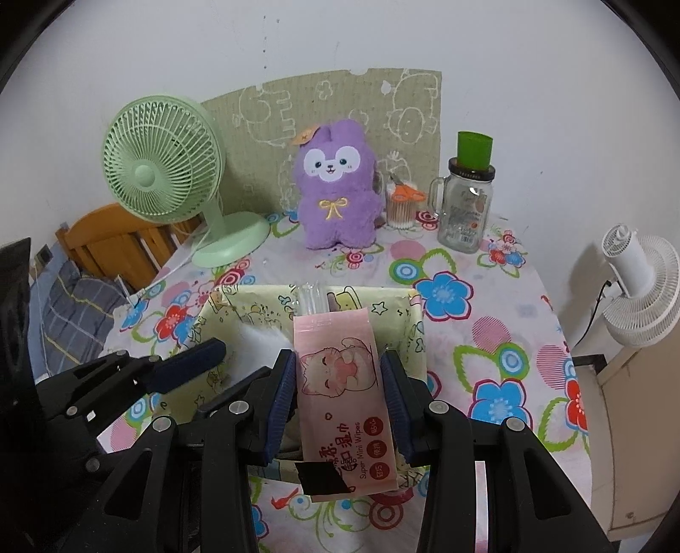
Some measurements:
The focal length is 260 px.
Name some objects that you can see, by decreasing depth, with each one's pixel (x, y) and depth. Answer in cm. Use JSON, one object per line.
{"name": "orange scissors", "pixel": [403, 192], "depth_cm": 38.0}
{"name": "cotton swab container", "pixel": [402, 200], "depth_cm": 37.8}
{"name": "purple plush toy", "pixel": [333, 172], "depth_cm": 37.1}
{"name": "glass mason jar mug", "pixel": [460, 201], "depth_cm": 33.2}
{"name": "green plastic cup", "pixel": [474, 149], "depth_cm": 27.9}
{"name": "green desk fan", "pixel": [163, 157], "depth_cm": 25.1}

